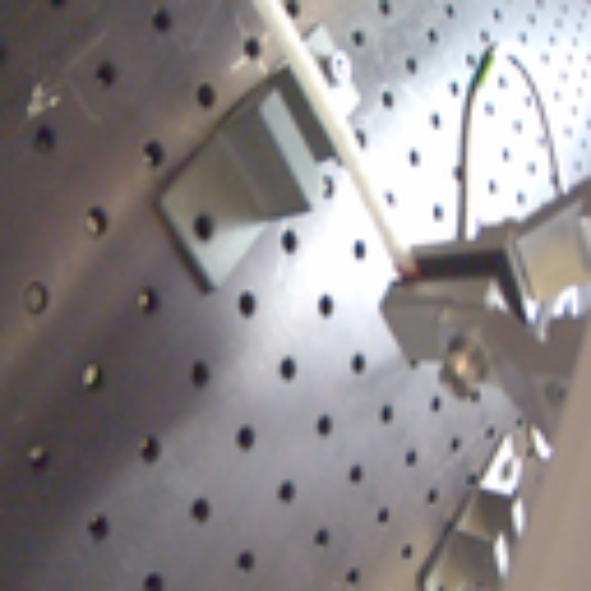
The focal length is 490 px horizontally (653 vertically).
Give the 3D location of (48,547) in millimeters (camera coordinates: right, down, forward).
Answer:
(-74, 55, 123)

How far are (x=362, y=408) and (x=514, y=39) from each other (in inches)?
8.11

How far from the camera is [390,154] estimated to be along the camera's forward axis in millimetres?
202

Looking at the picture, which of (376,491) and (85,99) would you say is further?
(376,491)

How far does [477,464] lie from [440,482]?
3.3cm

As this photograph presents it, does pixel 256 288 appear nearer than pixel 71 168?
No

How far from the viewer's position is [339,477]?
0.188 metres

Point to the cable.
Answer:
[320,113]

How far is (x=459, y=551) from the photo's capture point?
22.9cm

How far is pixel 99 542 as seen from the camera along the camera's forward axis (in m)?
0.133

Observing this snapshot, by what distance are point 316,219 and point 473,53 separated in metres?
0.135

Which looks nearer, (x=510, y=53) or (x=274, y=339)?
(x=274, y=339)

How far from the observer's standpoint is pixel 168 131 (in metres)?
0.144

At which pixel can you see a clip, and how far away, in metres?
(233,191), 0.154 metres

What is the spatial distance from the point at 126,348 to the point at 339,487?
0.095 meters

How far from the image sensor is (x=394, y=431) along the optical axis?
0.205 metres

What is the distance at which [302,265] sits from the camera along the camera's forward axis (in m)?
0.176

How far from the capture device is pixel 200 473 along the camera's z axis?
6.02 inches

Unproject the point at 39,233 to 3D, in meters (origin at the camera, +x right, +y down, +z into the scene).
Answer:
(-0.073, -0.014, 0.122)
